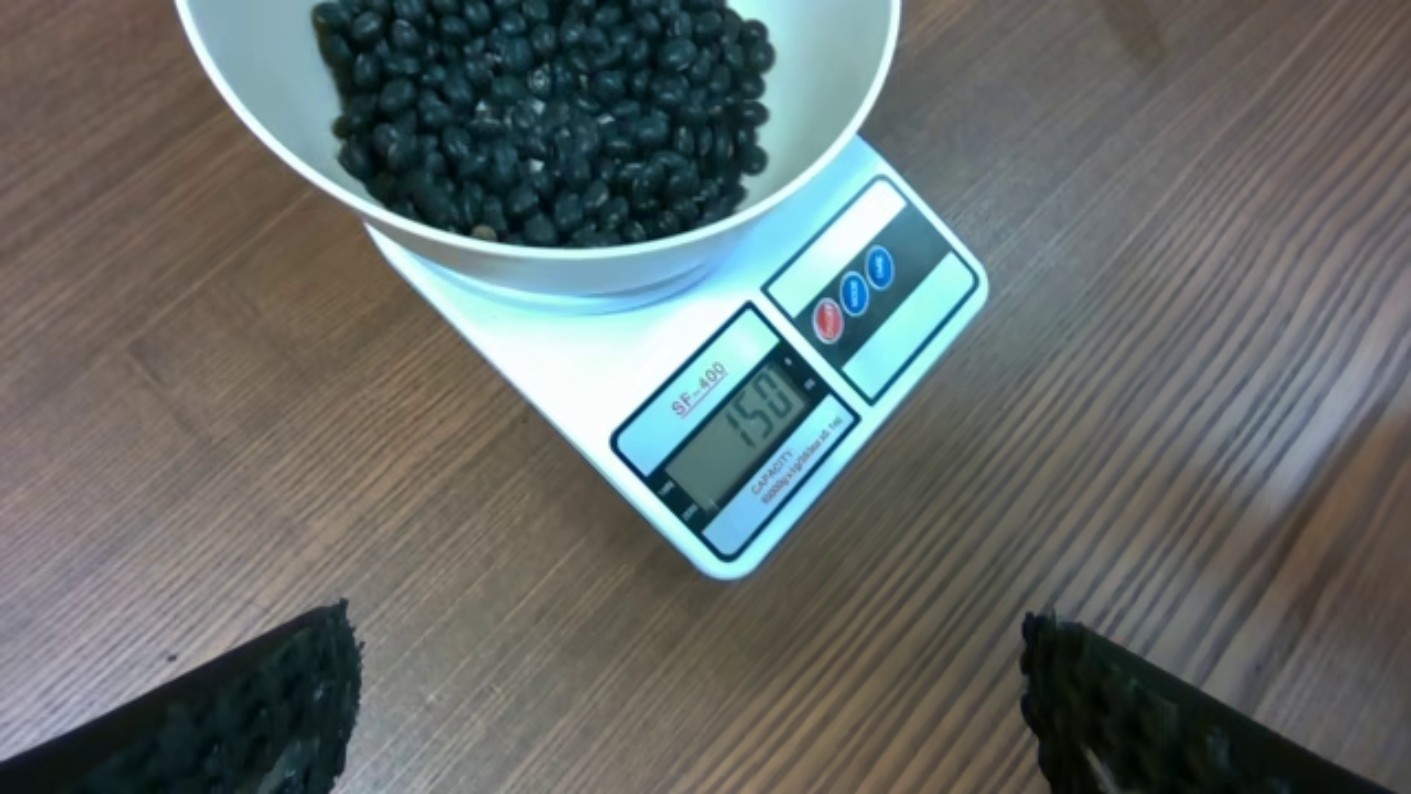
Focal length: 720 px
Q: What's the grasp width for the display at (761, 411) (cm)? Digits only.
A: 1.9
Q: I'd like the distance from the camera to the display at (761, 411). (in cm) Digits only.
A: 23.7
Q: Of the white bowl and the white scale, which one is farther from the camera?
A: white scale
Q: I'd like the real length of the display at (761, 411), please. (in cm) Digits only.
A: 5.1
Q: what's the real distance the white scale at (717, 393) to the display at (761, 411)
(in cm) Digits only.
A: 1.6
